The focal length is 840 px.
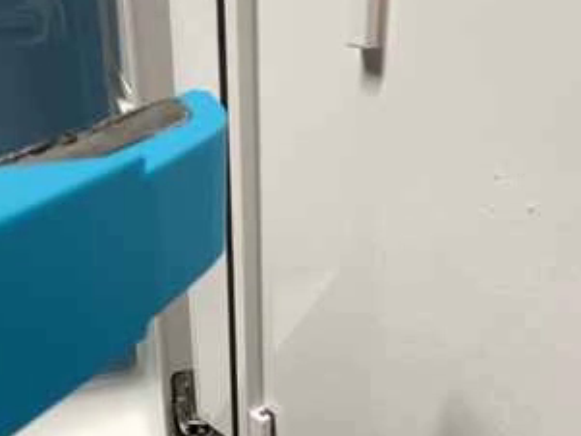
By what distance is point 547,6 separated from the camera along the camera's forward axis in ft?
0.617

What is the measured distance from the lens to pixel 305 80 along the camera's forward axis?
0.814 feet

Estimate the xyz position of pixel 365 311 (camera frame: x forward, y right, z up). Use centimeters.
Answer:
(25.5, 2.3, -2.8)

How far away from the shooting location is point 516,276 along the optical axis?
211 millimetres

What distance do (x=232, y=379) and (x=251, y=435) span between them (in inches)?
0.88

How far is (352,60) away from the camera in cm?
23.4

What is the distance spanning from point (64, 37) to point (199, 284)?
233mm

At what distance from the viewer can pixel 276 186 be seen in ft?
0.888

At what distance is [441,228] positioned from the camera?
0.225 metres

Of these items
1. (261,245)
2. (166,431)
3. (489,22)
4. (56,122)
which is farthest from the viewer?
(56,122)

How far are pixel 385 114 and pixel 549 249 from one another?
0.185 ft

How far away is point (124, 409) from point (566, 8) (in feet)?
0.948

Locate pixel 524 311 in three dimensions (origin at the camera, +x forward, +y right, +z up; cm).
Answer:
(21.2, 5.7, -2.3)

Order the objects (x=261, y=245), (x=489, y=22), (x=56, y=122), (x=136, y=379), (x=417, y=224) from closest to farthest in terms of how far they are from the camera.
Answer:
(x=489, y=22), (x=417, y=224), (x=261, y=245), (x=136, y=379), (x=56, y=122)

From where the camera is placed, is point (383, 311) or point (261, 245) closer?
point (383, 311)

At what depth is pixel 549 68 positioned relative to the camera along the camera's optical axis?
0.191 m

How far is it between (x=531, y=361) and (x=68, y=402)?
0.262 metres

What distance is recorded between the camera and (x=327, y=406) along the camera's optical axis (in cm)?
28.3

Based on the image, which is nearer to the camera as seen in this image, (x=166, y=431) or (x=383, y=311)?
(x=383, y=311)

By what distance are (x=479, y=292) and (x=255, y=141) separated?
9.0cm

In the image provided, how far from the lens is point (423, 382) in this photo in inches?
9.64

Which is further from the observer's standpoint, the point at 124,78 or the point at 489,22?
the point at 124,78

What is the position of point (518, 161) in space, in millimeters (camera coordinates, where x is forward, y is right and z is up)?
(203, 52, 13)
